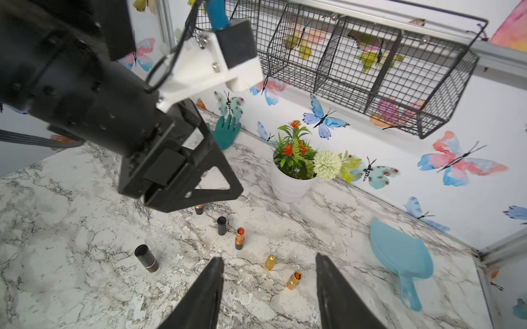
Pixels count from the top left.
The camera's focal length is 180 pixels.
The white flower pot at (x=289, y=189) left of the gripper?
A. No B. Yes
A. No
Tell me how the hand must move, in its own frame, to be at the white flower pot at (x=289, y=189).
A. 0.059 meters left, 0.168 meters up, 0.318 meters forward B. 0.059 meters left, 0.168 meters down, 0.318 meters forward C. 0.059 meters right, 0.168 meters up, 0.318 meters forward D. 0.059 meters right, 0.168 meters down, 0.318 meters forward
D. 0.059 meters right, 0.168 meters down, 0.318 meters forward
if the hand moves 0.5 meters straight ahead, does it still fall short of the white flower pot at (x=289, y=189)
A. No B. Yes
A. No
